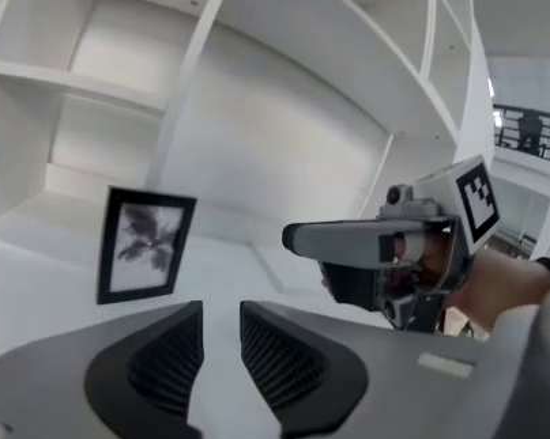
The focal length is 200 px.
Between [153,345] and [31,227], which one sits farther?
[31,227]

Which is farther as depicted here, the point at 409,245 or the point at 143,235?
the point at 143,235

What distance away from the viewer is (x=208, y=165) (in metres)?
0.479

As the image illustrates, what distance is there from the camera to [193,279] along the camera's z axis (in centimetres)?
34.7

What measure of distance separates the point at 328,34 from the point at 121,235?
49.5cm

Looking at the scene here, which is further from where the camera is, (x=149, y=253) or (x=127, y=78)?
(x=127, y=78)

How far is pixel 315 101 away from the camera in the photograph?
544mm

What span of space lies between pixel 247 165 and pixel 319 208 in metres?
0.300

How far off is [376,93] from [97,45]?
2.278ft

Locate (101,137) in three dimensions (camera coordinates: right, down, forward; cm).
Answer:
(-37.9, -18.4, 33.0)

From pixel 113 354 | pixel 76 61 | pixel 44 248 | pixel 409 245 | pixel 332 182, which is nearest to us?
pixel 113 354

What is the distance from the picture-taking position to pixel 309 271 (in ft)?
1.922

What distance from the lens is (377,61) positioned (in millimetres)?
352

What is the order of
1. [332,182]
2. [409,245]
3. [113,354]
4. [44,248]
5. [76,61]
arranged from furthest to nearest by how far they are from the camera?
[332,182] → [76,61] → [44,248] → [409,245] → [113,354]

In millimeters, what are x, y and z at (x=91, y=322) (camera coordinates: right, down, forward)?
(-203, 128, 165)

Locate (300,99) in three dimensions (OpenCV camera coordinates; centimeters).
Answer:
(8.1, -32.6, 52.3)

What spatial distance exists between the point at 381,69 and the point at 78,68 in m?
0.670

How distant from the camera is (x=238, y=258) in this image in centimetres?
49.7

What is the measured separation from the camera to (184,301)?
0.286m

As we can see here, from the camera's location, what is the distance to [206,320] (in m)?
0.275

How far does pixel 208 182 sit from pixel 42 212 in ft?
1.262

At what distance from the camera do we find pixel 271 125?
51.5 cm

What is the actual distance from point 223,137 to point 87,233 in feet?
1.221
